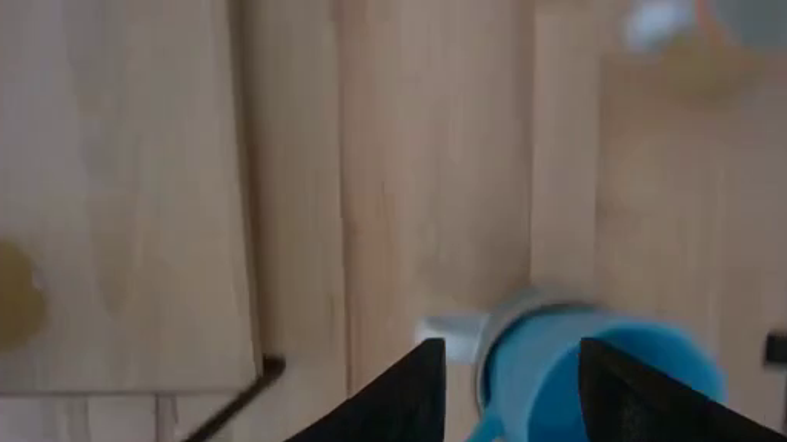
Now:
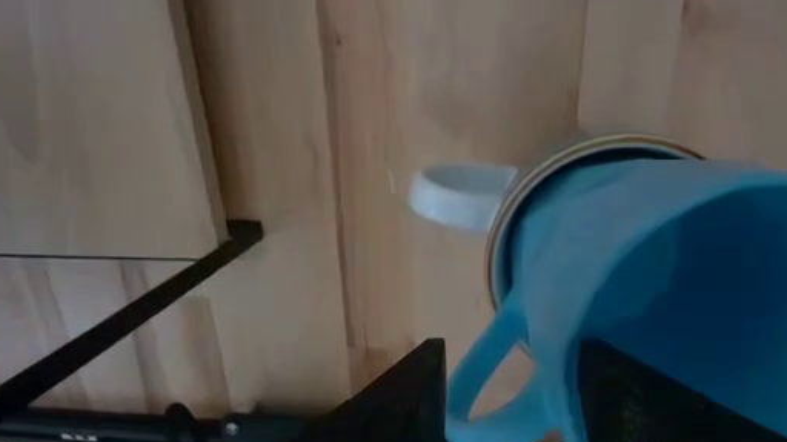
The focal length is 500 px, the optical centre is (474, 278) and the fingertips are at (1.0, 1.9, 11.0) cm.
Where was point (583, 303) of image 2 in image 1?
[533, 398]
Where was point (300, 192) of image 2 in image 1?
[318, 335]
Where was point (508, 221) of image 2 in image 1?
[486, 353]
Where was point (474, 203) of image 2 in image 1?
[460, 340]
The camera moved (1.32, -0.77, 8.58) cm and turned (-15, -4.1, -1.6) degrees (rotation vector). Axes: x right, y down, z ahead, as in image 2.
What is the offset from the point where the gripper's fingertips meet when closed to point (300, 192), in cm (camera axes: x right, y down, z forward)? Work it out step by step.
In image 1: (318, 335)
Lens distortion: small
With the camera's turn undone = (318, 335) rotated by (15, 4.1, 1.6) degrees = (356, 200)
Parallax in x = 356 - 300 = 56 px
Pixels from centre = 356 - 474 = -118 px
Depth = (focal length * move right - pixels from centre * move ahead) / parallax = (500 * 1.32 - (-118) * 8.58) / 56 = (660 - (-1012.44)) / 56 = 1672.44 / 56 = 29.9 cm
Right of the camera = (x - centre x) * depth / focal length = (300 - 474) * 29.9 / 500 = -10.4 cm
Down from the camera = (y - centre y) * depth / focal length = (192 - 278) * 29.9 / 500 = -5.1 cm
Offset = (right, down, depth) - fingertips = (-10.4, -5.1, 29.9) - (1.0, 1.9, 11.0) = (-11.4, -7.0, 18.9) cm
If I closed now, would that point be between the fingertips? no
